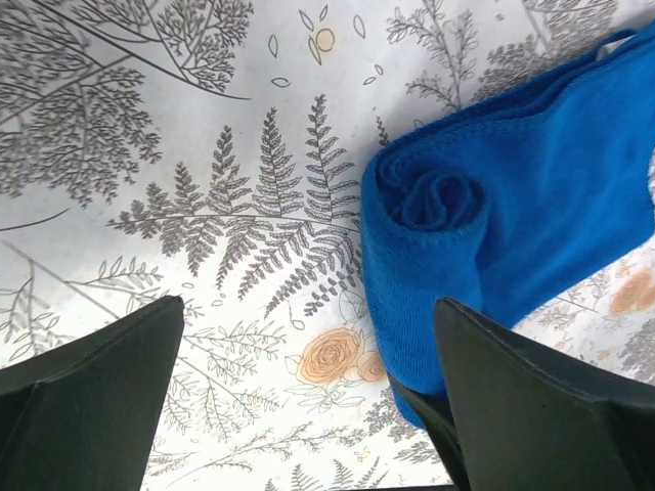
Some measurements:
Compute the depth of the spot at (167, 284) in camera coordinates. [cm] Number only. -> 17.5
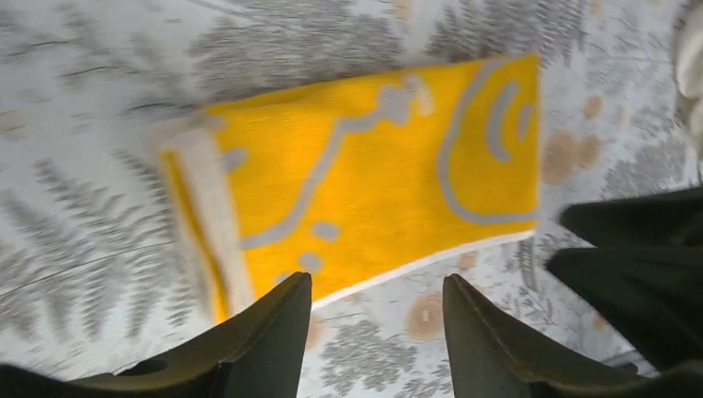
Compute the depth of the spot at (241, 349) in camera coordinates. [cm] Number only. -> 8.5
